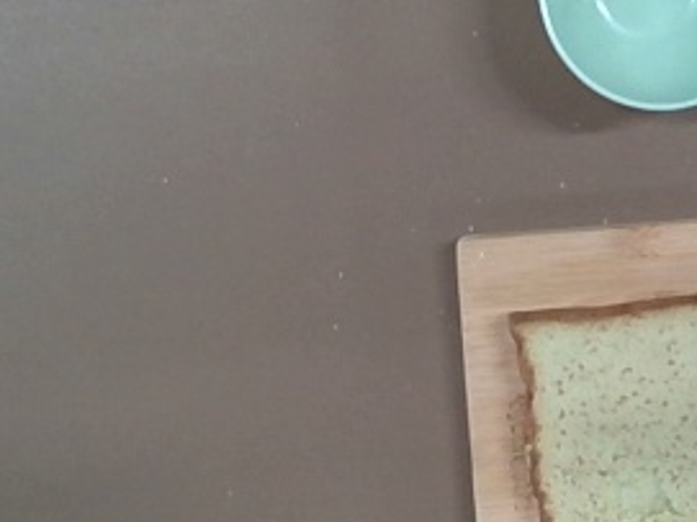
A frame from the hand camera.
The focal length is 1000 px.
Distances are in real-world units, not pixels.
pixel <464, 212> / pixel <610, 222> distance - 8.0 cm
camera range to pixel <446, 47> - 52.5 cm
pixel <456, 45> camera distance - 52.4 cm
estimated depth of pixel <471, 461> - 54.9 cm
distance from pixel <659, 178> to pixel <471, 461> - 18.7 cm
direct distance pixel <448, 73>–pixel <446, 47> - 1.3 cm
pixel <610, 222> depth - 53.0 cm
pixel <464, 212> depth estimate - 53.9 cm
